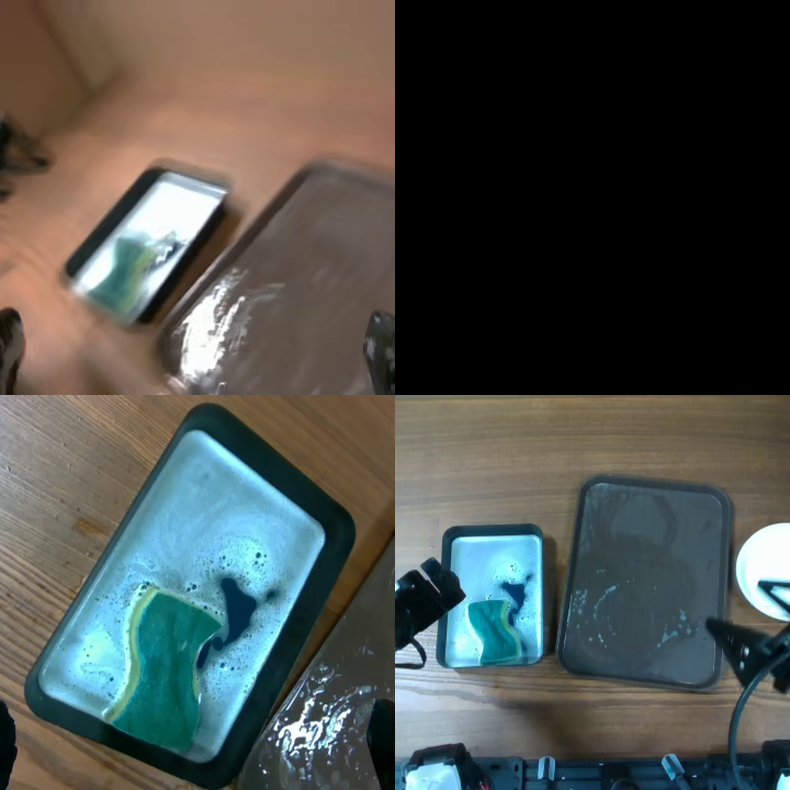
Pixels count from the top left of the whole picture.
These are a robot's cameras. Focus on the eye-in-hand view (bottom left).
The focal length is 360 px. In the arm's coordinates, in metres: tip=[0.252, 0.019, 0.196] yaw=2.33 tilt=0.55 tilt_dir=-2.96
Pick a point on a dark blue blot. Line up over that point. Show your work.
Dark blue blot: pixel (235, 604)
Going straight down, the gripper lands at: (110, 632)
Offset right in the image ≈ 0.113 m
Offset up in the image ≈ 0.023 m
Image right, in the arm's axes = (cos(yaw), sin(yaw)) = (cos(2.33), sin(2.33)) = (-0.688, 0.725)
Image up, in the arm's axes = (-sin(yaw), cos(yaw)) = (-0.725, -0.688)
Move = offset right × image right + offset up × image up = 0.113 × (-0.688, 0.725) + 0.023 × (-0.725, -0.688) = (-0.094, 0.066) m
Goal = tip + move = (0.252, 0.019) + (-0.094, 0.066) = (0.158, 0.085) m
Length of the move = √((-0.094)² + 0.066²) = 0.115 m
Lined up already (within 0.02 m)? 0.115 ≥ 0.02, so no
